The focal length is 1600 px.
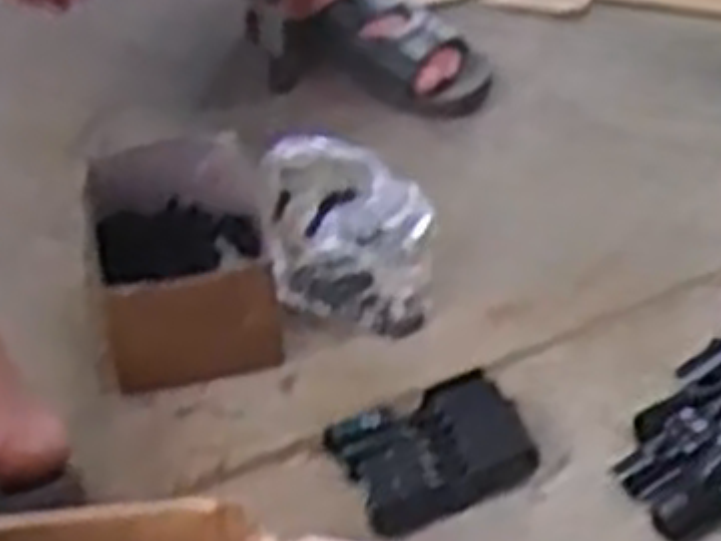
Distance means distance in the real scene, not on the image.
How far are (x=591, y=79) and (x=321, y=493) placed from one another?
604 millimetres

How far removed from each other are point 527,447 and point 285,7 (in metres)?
0.567

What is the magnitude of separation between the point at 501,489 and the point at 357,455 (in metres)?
0.105

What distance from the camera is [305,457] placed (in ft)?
3.805

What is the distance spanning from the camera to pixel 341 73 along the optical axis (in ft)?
5.044

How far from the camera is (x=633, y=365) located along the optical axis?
1196 mm

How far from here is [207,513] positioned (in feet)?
3.160

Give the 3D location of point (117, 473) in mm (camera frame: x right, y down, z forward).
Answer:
(-178, 149, 1175)

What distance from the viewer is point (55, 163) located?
1.546m

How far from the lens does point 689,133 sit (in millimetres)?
1482

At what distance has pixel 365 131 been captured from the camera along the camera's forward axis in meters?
1.498

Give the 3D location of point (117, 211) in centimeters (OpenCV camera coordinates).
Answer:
(-19.5, -4.7, 131.0)

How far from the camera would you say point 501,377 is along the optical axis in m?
1.181

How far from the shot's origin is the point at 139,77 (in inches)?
63.38

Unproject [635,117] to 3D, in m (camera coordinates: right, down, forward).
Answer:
(0.258, -0.142, 1.506)

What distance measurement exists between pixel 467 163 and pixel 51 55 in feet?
1.388
